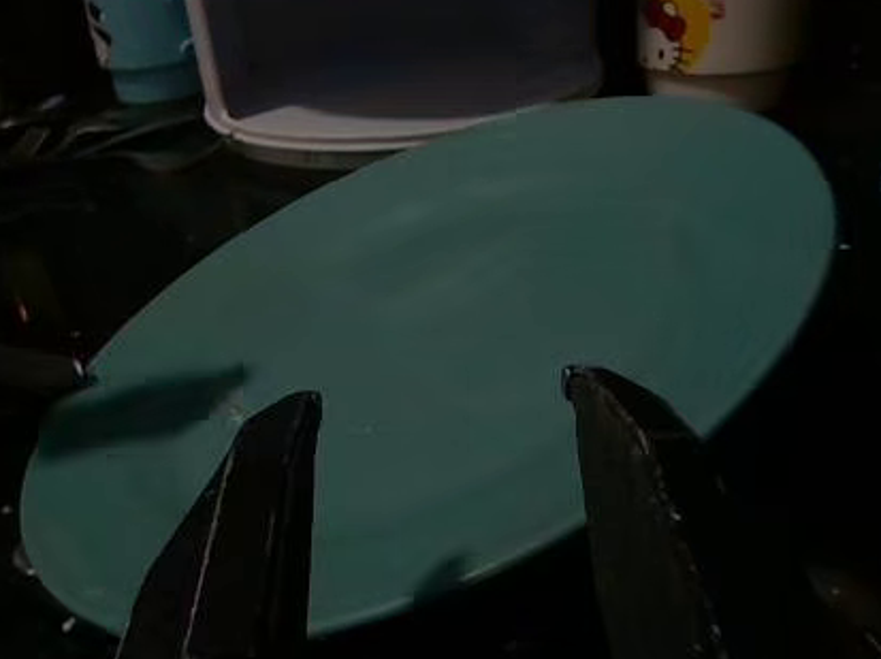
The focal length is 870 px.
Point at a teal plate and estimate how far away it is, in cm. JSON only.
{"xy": [643, 239], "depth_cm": 23.8}
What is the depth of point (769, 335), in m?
0.16
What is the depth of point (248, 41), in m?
0.50
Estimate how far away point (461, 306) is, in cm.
26.6
